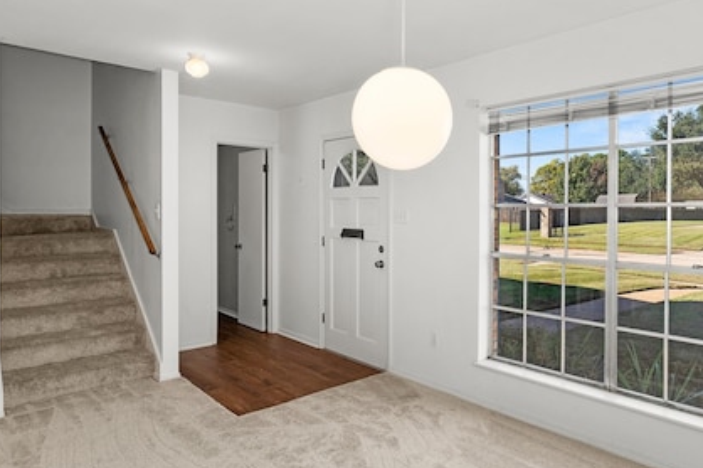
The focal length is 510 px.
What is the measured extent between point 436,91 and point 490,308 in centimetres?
236

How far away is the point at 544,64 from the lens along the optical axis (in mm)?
3199

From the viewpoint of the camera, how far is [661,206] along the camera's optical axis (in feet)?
9.06

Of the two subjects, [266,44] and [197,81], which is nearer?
[266,44]

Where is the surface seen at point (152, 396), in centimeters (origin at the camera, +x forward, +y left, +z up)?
(404, 146, -120)

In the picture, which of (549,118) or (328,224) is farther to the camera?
(328,224)

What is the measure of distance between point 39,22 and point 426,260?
303 cm

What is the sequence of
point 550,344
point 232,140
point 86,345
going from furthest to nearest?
point 232,140
point 86,345
point 550,344

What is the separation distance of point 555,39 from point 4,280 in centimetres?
482

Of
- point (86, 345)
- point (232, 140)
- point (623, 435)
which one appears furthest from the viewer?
point (232, 140)

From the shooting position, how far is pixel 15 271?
4791 mm

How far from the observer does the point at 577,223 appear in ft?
10.5

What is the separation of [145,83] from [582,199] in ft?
12.3

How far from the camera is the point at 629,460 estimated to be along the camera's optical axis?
2.79 metres

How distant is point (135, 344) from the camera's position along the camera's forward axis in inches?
187

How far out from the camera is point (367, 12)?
292 cm

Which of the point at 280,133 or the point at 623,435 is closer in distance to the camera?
the point at 623,435

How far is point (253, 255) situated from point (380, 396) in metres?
2.75

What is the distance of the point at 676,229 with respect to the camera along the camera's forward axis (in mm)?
2744

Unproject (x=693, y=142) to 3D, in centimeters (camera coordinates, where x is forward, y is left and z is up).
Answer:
(263, -190, 51)

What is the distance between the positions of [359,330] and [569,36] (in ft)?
10.2

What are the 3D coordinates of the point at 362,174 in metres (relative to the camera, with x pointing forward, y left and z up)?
(4.84, -0.12, 0.57)

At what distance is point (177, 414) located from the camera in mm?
3691
